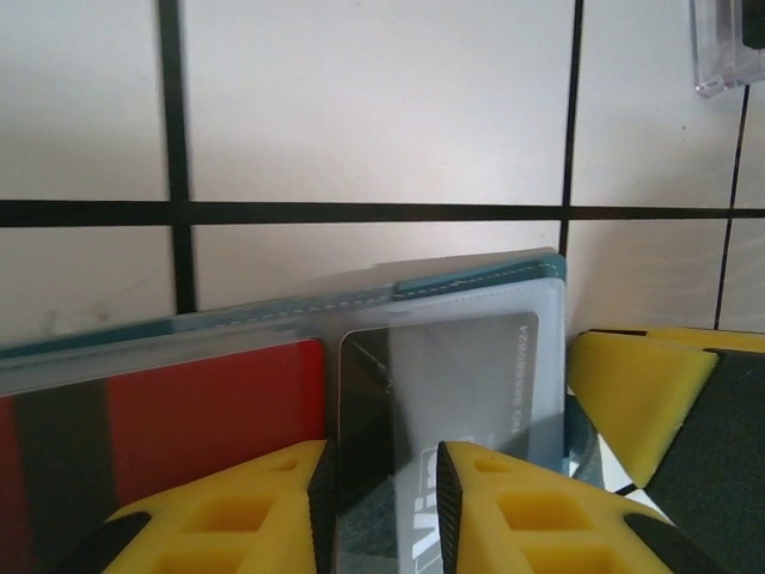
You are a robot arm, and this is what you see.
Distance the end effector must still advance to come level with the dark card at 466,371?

2.0 centimetres

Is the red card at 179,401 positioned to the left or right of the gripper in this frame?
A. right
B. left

B

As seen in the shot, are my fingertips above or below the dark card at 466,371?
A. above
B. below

B

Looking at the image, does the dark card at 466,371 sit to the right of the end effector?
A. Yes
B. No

A

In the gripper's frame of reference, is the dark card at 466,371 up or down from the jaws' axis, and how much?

0.8 centimetres up

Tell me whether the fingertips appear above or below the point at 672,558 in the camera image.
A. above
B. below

A

